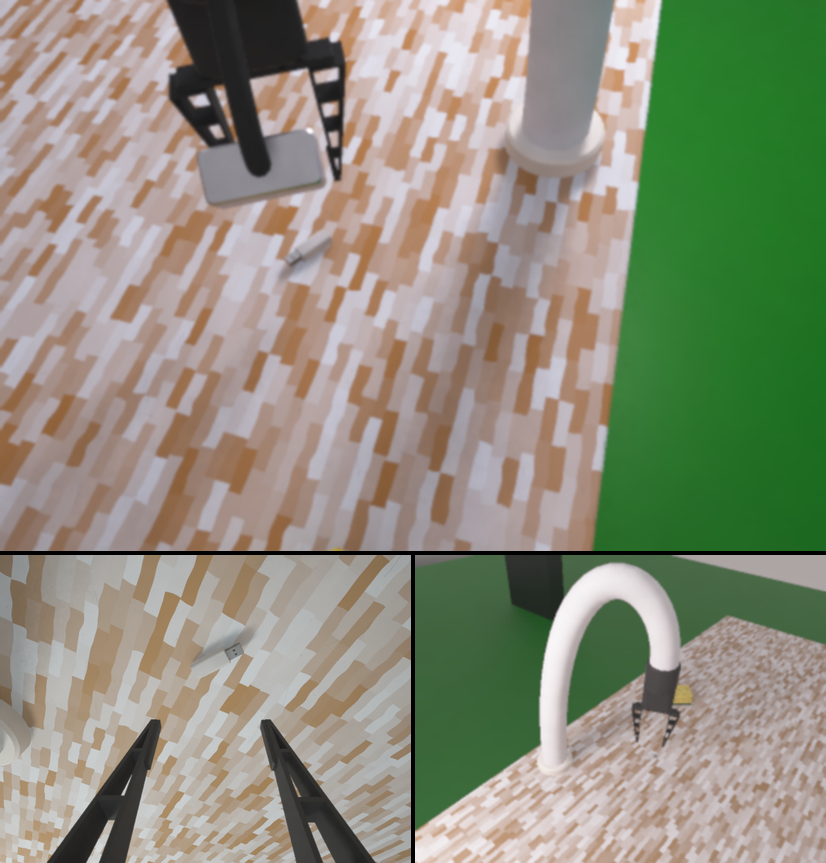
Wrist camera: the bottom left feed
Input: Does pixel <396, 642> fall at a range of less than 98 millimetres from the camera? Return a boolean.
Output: false
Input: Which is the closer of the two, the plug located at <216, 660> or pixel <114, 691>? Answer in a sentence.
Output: Measured from the camera, the closer of the plug located at <216, 660> and pixel <114, 691> is the plug located at <216, 660>.
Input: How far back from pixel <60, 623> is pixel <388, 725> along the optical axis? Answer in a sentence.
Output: Pixel <388, 725> is more remote from the camera than pixel <60, 623> by 37 millimetres.
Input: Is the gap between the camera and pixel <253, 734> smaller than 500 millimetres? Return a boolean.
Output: true
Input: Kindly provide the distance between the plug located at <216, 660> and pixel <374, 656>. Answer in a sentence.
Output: distance from the plug located at <216, 660> to pixel <374, 656> is roughly 124 millimetres
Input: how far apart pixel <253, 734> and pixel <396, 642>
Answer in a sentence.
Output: In the real scene, pixel <253, 734> and pixel <396, 642> are separated by 134 millimetres, point to point.
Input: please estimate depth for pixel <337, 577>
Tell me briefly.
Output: The distance between the lens and pixel <337, 577> is 152 millimetres.
